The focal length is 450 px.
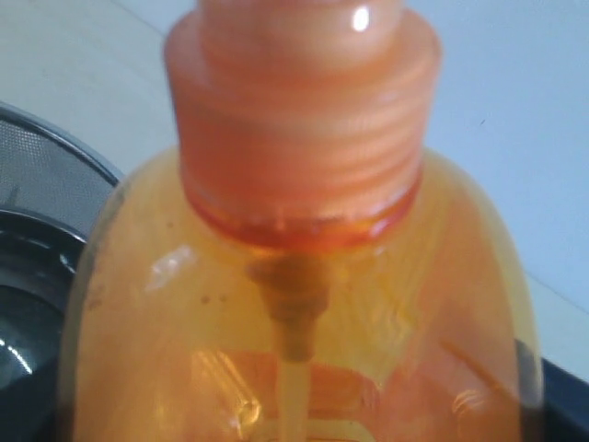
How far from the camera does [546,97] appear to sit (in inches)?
12.81

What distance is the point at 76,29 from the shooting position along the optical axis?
1.073 feet

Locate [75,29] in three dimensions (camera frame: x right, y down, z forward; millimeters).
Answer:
(-155, -122, 326)

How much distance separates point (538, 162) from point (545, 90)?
57 millimetres

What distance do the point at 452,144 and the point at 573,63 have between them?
0.102m

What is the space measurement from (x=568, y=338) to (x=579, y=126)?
172mm

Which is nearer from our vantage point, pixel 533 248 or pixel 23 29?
pixel 23 29

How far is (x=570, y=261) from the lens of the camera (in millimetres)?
383

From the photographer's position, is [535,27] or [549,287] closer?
[535,27]

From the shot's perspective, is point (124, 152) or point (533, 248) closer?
point (124, 152)

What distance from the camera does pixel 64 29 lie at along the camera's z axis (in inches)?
12.68

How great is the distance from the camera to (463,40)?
33.6cm

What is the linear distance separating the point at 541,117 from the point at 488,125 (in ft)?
0.122

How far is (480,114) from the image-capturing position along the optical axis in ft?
1.167

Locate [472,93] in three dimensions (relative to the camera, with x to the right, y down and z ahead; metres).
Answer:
(0.137, -0.083, 0.350)

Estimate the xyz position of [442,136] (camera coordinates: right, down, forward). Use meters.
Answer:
(0.124, -0.054, 0.380)

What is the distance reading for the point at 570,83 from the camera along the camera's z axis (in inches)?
12.29

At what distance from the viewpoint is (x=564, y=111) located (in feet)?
1.062

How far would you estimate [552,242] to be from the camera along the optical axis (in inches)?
15.03

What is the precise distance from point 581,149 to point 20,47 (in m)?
0.390

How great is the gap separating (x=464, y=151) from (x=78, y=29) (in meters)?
0.310
